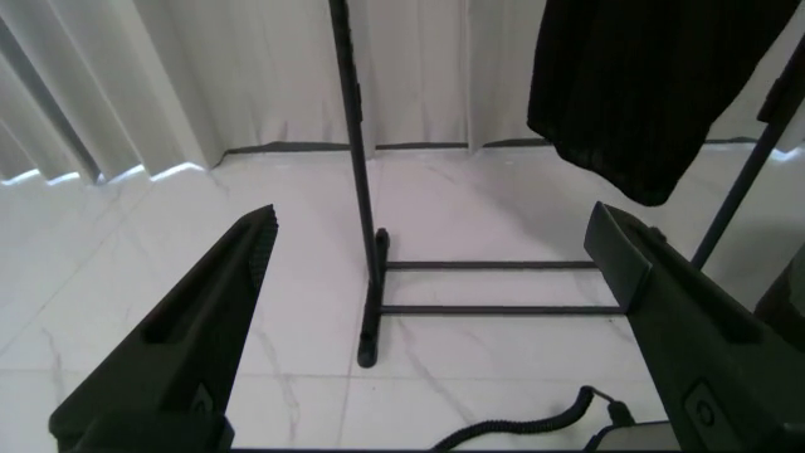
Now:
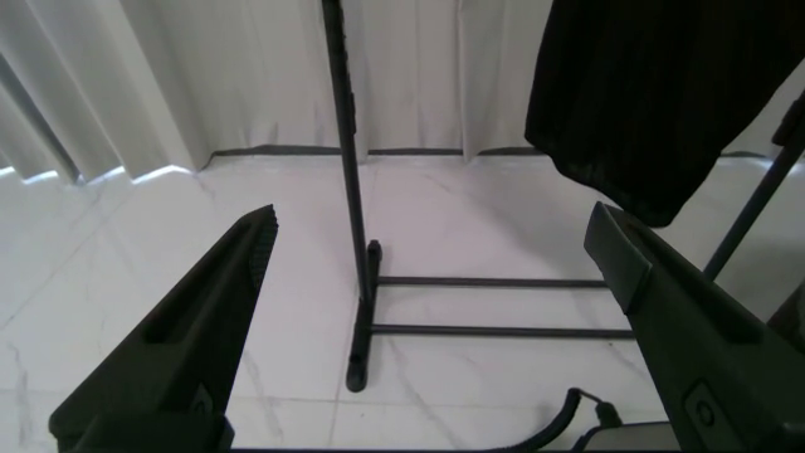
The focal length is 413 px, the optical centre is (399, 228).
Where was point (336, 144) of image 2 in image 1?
[344, 138]
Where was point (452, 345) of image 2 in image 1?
[458, 324]
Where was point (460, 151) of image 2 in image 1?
[465, 144]
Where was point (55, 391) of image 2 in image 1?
[87, 371]
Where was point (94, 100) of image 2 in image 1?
[114, 101]
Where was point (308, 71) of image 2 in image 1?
[316, 69]
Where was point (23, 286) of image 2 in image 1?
[52, 277]
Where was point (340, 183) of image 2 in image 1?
[348, 176]
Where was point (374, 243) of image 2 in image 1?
[381, 231]
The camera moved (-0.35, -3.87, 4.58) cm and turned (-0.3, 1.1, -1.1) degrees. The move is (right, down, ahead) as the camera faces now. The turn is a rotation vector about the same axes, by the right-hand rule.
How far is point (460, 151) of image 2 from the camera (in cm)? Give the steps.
Match in image 1: (465, 144)
Lens distortion: small
With the camera's turn undone = (465, 144) rotated by (0.3, -1.1, 1.1) degrees = (459, 143)
Shift in y = 143 - 151 = -8 px, too small to triangulate
Estimated depth: about 145.2 cm
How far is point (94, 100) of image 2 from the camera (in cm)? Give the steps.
Match in image 1: (114, 101)
Lens distortion: small
With the camera's turn undone = (114, 101) rotated by (0.3, -1.1, 1.1) degrees = (104, 91)
Shift in x = 104 - 94 = 10 px
Pixels from centre = 104 - 399 = -295 px
Depth = (focal length * move right - pixels from centre * move ahead) / shift = (413 * (-0.35) - (-295) * 4.58) / 10 = (-144.55 - (-1351.1)) / 10 = 1206.55 / 10 = 120.7 cm
